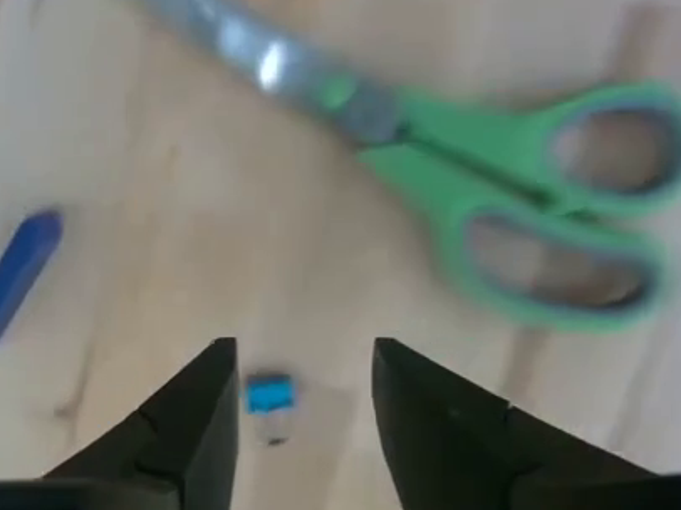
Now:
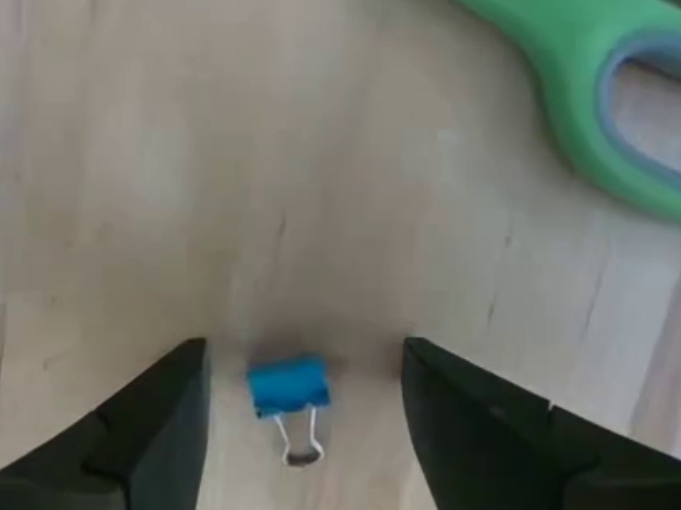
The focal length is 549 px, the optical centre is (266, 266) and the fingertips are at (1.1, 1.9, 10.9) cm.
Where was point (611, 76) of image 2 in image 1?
[466, 229]
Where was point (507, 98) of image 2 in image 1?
[407, 235]
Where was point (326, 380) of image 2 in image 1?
[294, 392]
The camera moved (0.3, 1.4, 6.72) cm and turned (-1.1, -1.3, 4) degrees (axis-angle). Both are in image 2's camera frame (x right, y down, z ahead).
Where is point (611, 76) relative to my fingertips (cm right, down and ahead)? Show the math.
Same point in image 1: (466, 229)
Lens distortion: small
Without the rotation = (466, 229) rotated by (1.1, 1.3, -4) degrees = (477, 204)
Disparity in x = 477 - 611 = -134 px
Pixels from centre = 477 - 266 = 211 px
Depth = (focal length * move right - pixels from centre * move ahead) / disparity = (549 * 0.3 - 211 * 6.72) / (-134) = (164.7 - 1417.92) / (-134) = -1253.22 / (-134) = 9.4 cm
Right of the camera = (x - centre x) * depth / focal length = (611 - 266) * 9.4 / 549 = 5.9 cm
Down from the camera = (y - centre y) * depth / focal length = (76 - 266) * 9.4 / 549 = -3.3 cm
From the fingertips = (right, down, depth) - fingertips = (5.9, -3.3, 9.4) - (1.1, 1.9, 10.9) = (4.8, -5.2, -1.5) cm
Between the fingers? no
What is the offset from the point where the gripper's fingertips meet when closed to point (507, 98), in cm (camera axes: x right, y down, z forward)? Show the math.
Same point in image 1: (407, 235)
Lens distortion: small
Without the rotation = (407, 235) rotated by (1.1, 1.3, -4) degrees = (418, 214)
Disparity in y = 214 - 98 = 116 px
Pixels from centre = 214 - 266 = -52 px
Depth = (focal length * move down - pixels from centre * move ahead) / disparity = (549 * 1.4 - (-52) * 6.72) / 116 = (768.6 - (-349.44)) / 116 = 1118.04 / 116 = 9.6 cm
Right of the camera = (x - centre x) * depth / focal length = (507 - 266) * 9.6 / 549 = 4.2 cm
Down from the camera = (y - centre y) * depth / focal length = (98 - 266) * 9.6 / 549 = -2.9 cm
From the fingertips = (right, down, depth) - fingertips = (4.2, -2.9, 9.6) - (1.1, 1.9, 10.9) = (3.1, -4.8, -1.3) cm
Between the fingers? no
